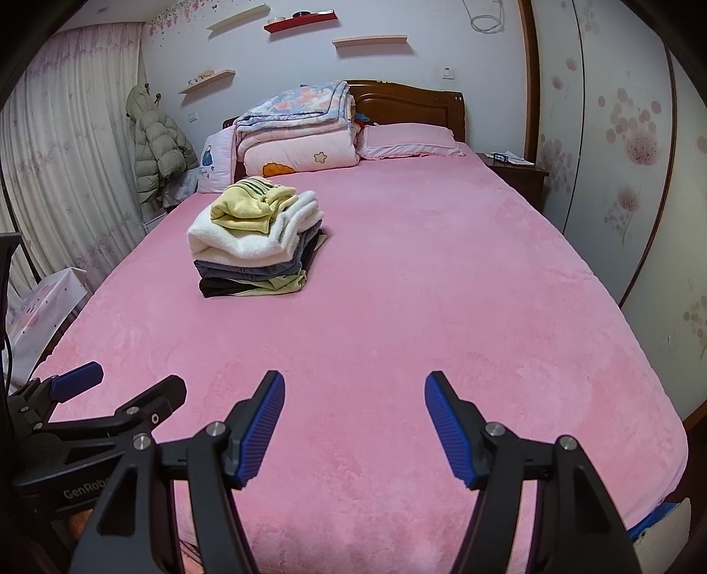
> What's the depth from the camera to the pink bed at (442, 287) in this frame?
~0.515 meters
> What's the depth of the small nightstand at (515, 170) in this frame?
~1.331 meters
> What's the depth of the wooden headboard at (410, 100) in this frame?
~1.394 meters
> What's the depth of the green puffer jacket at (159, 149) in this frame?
~1.256 meters
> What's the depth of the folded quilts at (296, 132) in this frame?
~1.157 meters
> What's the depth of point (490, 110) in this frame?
~1.394 meters
